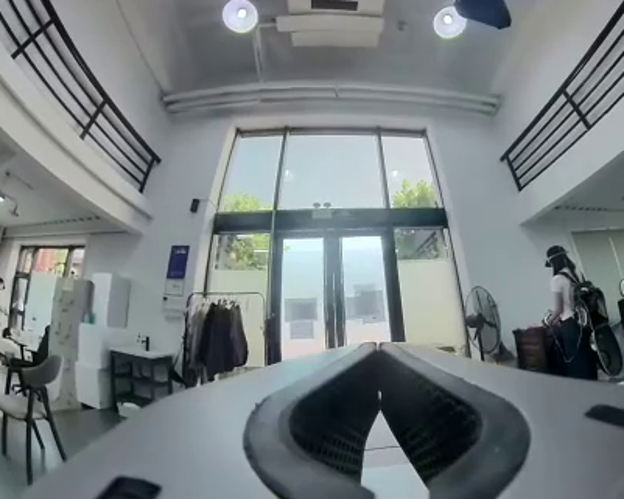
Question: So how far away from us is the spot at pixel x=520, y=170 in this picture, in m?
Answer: 2.57 m.

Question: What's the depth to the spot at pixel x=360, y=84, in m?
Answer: 3.19 m.

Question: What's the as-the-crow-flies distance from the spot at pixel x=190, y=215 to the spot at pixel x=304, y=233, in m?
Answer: 1.59 m.

